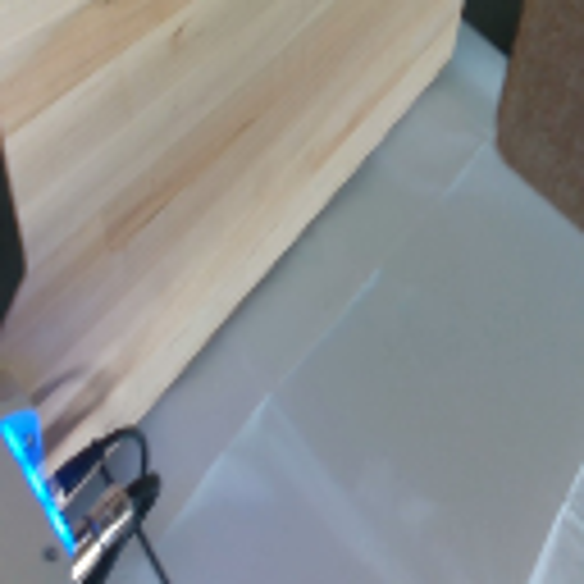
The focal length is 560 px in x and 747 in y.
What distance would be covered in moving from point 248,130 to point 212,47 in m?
0.08

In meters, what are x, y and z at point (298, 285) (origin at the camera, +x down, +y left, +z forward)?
(-0.004, -0.006, 0.587)

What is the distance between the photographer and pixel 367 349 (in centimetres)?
56.0

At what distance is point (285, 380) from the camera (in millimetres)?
536

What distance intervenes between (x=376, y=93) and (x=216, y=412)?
1.020 ft

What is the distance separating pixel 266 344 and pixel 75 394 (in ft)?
0.62

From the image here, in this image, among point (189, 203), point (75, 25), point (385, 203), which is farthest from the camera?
point (385, 203)

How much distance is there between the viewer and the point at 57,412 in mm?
416

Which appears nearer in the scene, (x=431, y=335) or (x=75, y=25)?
(x=75, y=25)

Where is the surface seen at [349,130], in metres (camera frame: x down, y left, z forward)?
(-0.129, -0.060, 0.603)

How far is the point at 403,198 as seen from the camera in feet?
2.15

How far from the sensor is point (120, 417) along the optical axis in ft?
1.57

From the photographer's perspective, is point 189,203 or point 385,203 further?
point 385,203

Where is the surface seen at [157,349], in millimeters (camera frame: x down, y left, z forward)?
(38, 116, 483)

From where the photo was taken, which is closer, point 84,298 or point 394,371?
point 84,298

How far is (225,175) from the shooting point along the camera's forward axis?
18.16 inches

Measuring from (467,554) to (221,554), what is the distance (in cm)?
20.6

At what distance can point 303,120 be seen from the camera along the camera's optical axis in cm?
52.3

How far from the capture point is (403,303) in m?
0.59

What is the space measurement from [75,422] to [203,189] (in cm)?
16.7

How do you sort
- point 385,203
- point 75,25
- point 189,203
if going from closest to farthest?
point 75,25 < point 189,203 < point 385,203

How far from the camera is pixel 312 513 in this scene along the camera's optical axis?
0.48 m

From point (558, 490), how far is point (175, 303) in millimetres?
360
